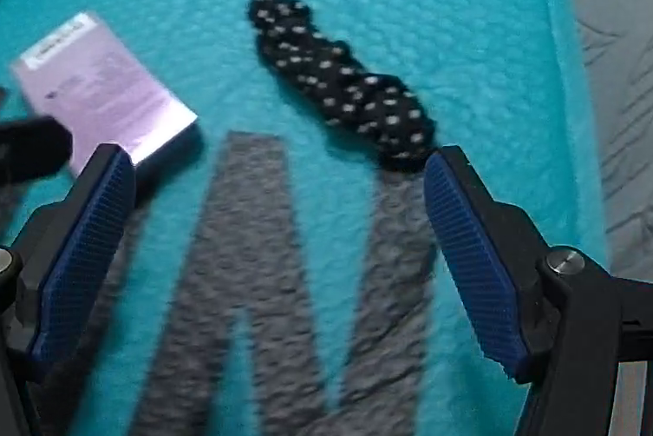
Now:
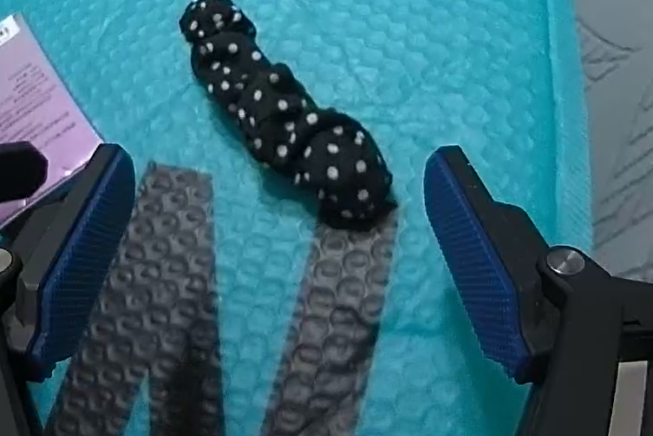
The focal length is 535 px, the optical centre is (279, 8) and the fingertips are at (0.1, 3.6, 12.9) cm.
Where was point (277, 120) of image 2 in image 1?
[342, 84]
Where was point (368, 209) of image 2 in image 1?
[420, 151]
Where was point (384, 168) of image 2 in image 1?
[429, 120]
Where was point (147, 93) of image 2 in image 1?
[219, 74]
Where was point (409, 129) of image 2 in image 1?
[444, 92]
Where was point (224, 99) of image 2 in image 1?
[292, 72]
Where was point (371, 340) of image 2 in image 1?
[434, 256]
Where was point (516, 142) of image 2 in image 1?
[531, 96]
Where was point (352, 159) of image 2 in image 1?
[407, 109]
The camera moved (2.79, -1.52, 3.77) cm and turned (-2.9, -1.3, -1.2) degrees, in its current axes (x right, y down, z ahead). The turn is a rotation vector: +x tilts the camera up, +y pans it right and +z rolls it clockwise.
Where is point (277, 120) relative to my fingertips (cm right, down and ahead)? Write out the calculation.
Same point in image 1: (342, 84)
Lens distortion: small
Corrected for the turn = (342, 84) rotated by (2.9, 1.3, 1.2) degrees = (353, 58)
Shift in x = 353 − 277 = 76 px
Pixels from centre = 353 − 279 = 74 px
Depth = (focal length × move right − pixels from centre × move ahead) ÷ shift = (535 × 2.79 − 74 × 3.77) ÷ 76 = (1492.65 − 278.98) ÷ 76 = 1213.67 ÷ 76 = 16.0 cm
Right of the camera = (x − centre x) × depth ÷ focal length = (277 − 279) × 16.0 ÷ 535 = -0.1 cm
Down from the camera = (y − centre y) × depth ÷ focal length = (120 − 8) × 16.0 ÷ 535 = 3.3 cm
Offset = (right, down, depth) − fingertips = (-0.1, 3.3, 16.0) − (0.1, 3.6, 12.9) = (-0.2, -0.3, 3.1) cm
Would closing now pinch that exact spot? no
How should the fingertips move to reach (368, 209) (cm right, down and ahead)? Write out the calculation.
Same point in image 1: (420, 151)
Lens distortion: significant, but it mostly cancels in the depth
Corrected for the turn = (420, 151) rotated by (2.9, 1.3, 1.2) degrees = (429, 126)
Shift in y = 126 − 209 = -83 px
Pixels from centre = 126 − 8 = 118 px
Depth = (focal length × move down − pixels from centre × move ahead) ÷ shift = (535 × (-1.52) − 118 × 3.77) ÷ (-83) = (-813.2 − 444.86) ÷ (-83) = -1258.06 ÷ (-83) = 15.2 cm
Right of the camera ≈ 2.7 cm
Down from the camera ≈ 6.1 cm
Offset = (right, down, depth) − fingertips = (2.7, 6.1, 15.2) − (0.1, 3.6, 12.9) = (2.6, 2.5, 2.3) cm
Would closing now pinch that exact spot? no
